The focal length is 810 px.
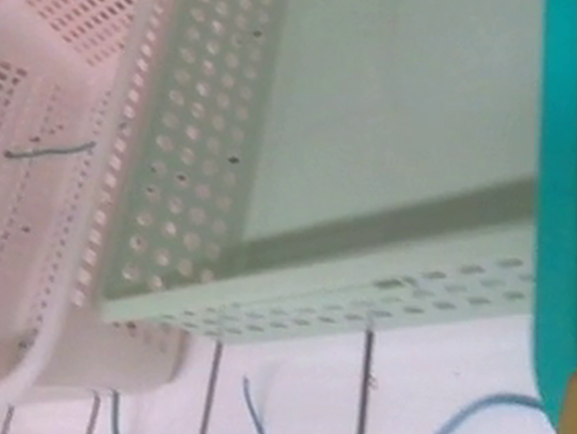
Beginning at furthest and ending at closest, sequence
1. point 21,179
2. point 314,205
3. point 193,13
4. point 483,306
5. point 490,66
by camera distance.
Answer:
point 21,179
point 193,13
point 314,205
point 490,66
point 483,306

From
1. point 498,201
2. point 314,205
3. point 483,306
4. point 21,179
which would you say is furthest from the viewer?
point 21,179

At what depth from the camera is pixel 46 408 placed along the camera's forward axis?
0.53 m

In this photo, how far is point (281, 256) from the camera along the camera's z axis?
428 mm

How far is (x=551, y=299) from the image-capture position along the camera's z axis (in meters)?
0.20

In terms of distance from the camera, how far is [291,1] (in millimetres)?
522

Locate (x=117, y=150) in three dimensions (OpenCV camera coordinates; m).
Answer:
(-0.088, -0.034, 0.412)

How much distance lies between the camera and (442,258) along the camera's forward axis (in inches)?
10.12

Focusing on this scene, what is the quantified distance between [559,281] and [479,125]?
185mm

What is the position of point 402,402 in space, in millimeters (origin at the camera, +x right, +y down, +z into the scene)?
(46, 75, 346)

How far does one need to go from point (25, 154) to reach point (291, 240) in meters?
0.30

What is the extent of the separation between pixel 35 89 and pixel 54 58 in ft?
0.10

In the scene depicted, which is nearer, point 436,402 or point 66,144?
point 436,402

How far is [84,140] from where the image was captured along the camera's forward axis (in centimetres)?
64.9

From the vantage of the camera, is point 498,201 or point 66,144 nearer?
point 498,201

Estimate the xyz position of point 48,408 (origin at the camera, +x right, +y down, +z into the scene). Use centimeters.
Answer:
(-15.3, 12.1, 52.3)

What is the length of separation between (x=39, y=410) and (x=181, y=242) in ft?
0.61

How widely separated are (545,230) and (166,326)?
27.1 cm

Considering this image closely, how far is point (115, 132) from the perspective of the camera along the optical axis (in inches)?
15.69

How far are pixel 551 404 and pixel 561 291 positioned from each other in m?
0.03

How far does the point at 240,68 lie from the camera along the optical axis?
479mm

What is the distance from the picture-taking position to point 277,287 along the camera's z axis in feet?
0.99

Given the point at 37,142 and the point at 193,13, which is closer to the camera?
the point at 193,13
